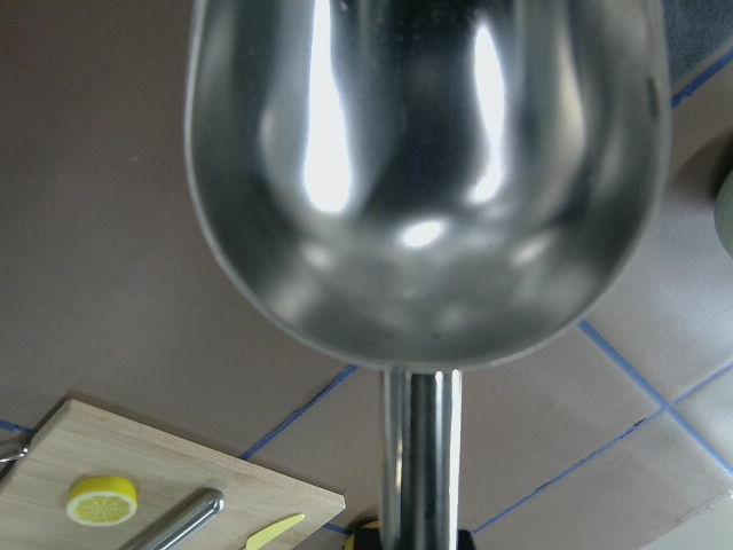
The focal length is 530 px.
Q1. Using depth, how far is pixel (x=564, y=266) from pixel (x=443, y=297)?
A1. 31 millimeters

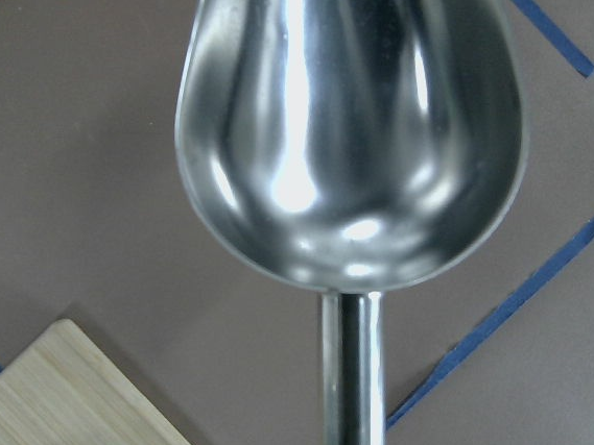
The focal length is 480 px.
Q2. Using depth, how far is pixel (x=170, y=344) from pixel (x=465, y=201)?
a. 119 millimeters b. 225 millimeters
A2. b

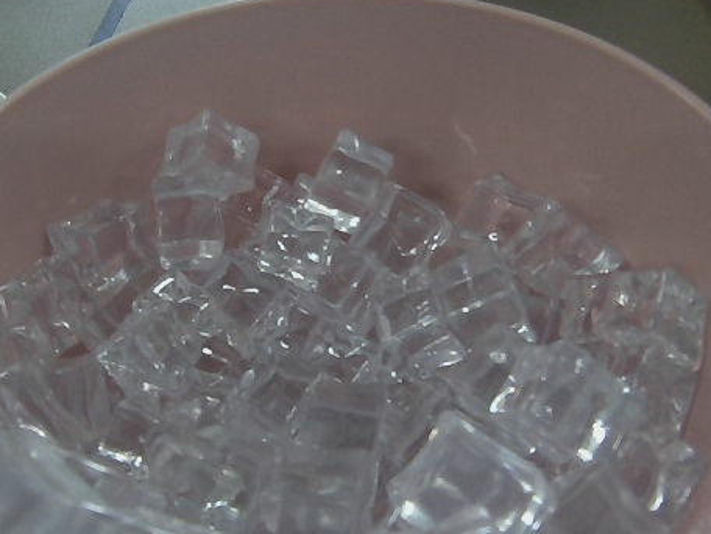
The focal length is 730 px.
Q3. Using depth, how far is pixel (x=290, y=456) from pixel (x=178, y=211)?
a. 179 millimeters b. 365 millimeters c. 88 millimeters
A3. c

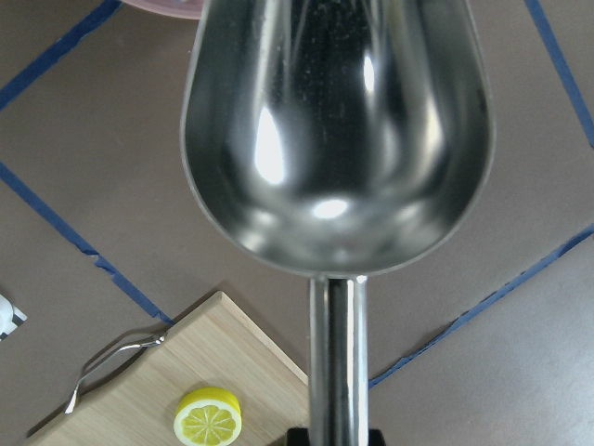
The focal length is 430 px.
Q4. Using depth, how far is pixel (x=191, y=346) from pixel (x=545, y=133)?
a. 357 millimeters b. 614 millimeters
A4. a

